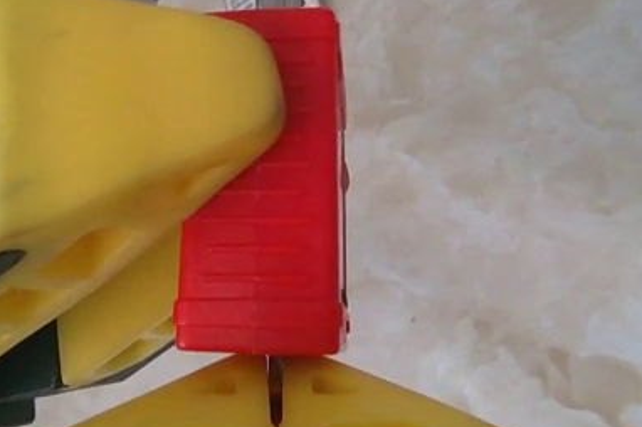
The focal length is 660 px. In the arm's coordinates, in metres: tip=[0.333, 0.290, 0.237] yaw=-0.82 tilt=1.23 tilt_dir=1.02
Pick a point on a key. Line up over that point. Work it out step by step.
Key: pixel (271, 374)
Spot straight below the gripper: (270, 384)
Gap right in the image ≈ 0.007 m
Gap up in the image ≈ -0.003 m
Image right, in the arm's axes = (cos(yaw), sin(yaw)) = (cos(-0.82), sin(-0.82)) = (0.682, -0.731)
Image up, in the arm's axes = (-sin(yaw), cos(yaw)) = (0.731, 0.682)
Move = gap right · image right + gap up · image up = 0.007 · (0.682, -0.731) + (-0.003) · (0.731, 0.682) = (0.003, -0.007) m
Goal = tip + move = (0.333, 0.290) + (0.003, -0.007) = (0.336, 0.283) m
Length of the move = √(0.003² + (-0.007)²) = 0.008 m
Lined up before moving (within 0.02 m)? 0.008 < 0.02, so yes
